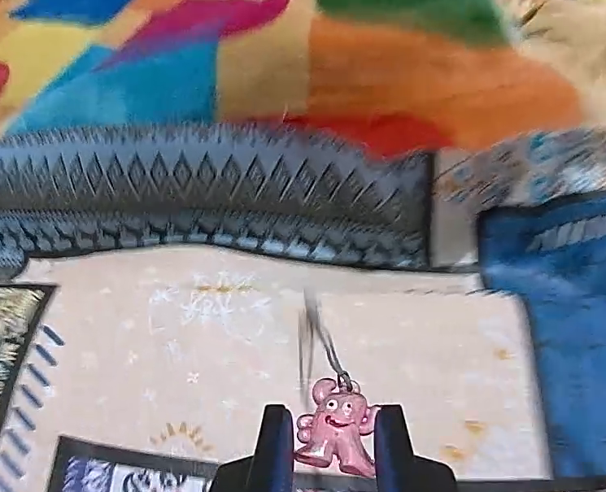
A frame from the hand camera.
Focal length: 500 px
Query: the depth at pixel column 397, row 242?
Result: Roughly 0.300 m.
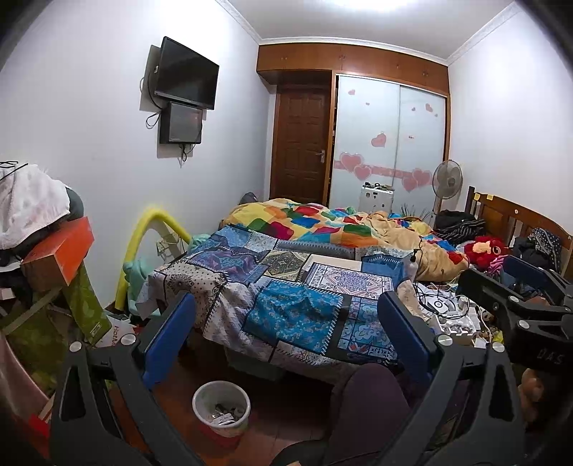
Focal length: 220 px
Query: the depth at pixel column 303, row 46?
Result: Roughly 2.065 m.
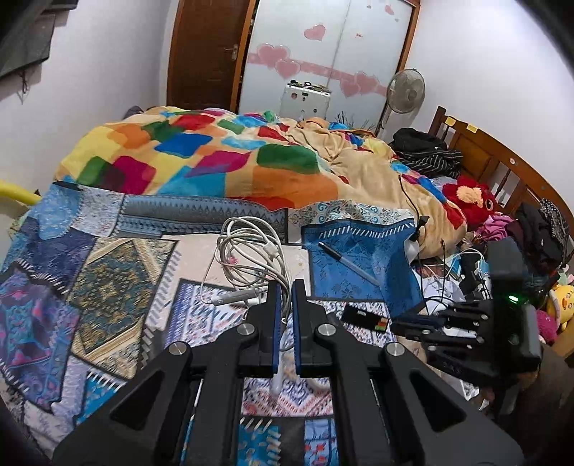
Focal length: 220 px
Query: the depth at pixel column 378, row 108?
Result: Roughly 1.870 m.
